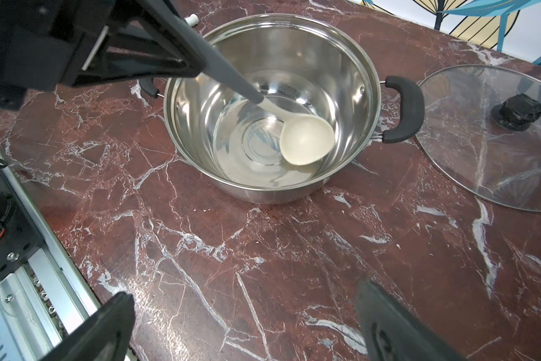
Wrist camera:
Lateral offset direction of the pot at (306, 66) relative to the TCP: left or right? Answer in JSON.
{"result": "right"}
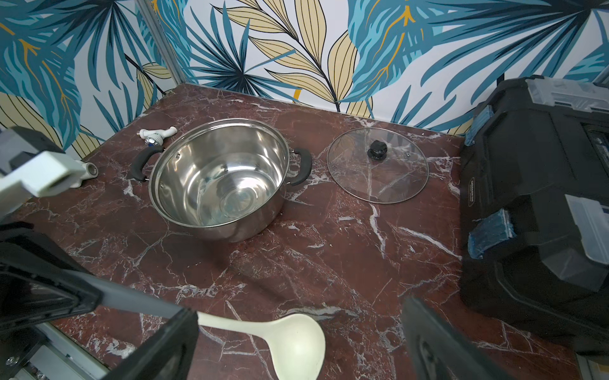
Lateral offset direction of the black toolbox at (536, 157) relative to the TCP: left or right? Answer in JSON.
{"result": "right"}
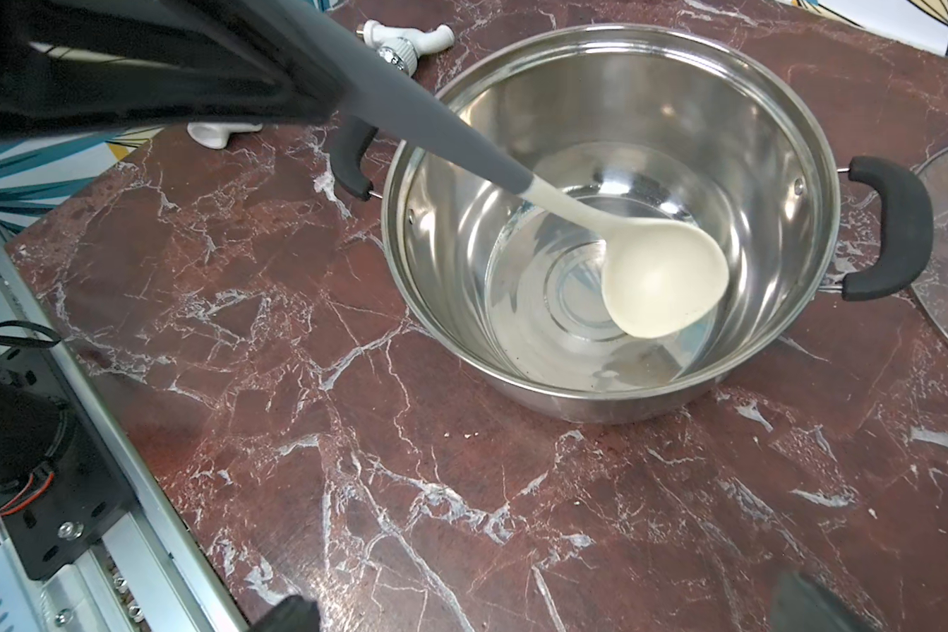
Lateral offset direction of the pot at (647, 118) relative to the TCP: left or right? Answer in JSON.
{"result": "right"}
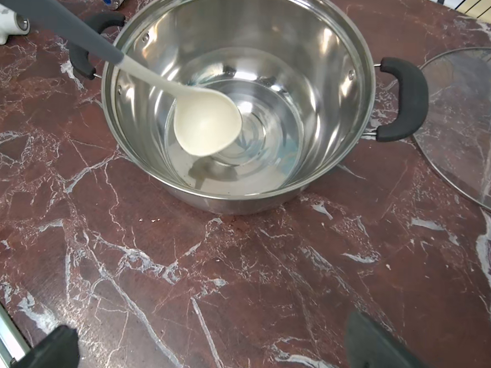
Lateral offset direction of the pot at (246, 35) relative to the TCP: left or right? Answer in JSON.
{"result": "right"}
